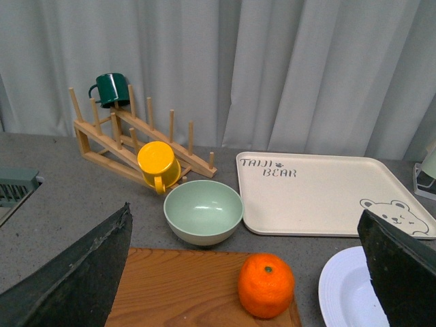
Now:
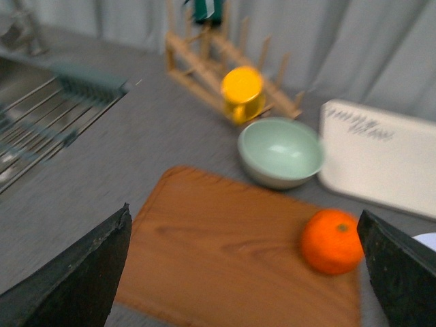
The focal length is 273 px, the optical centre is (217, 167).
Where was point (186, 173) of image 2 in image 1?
hidden
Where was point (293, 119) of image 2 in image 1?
[211, 176]
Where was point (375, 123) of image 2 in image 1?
[281, 165]
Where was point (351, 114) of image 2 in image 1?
[260, 161]
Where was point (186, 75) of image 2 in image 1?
[103, 154]
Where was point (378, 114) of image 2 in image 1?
[282, 156]
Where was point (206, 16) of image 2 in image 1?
[112, 101]
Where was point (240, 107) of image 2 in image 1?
[158, 177]
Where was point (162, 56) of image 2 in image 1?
[75, 140]
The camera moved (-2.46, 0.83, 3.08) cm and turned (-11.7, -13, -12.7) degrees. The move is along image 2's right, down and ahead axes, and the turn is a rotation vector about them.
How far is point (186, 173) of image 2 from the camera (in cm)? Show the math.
Same point in image 1: hidden, so can't triangulate
Estimated depth ≈ 44.6 cm
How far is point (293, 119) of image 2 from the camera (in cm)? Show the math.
Same point in image 1: (211, 176)
Lens distortion: small
Corrected for the turn = (211, 176) rotated by (11.7, 13, 12.7) degrees = (278, 125)
Disparity in x = 278 - 293 = -15 px
Pixels from centre = 278 - 217 = 61 px
Depth = (focal length · move right - pixels from centre · move ahead) / disparity = (273 · (-2.46) - 61 · 3.08) / (-15) = (-671.58 - 187.88) / (-15) = -859.46 / (-15) = 57.3 cm
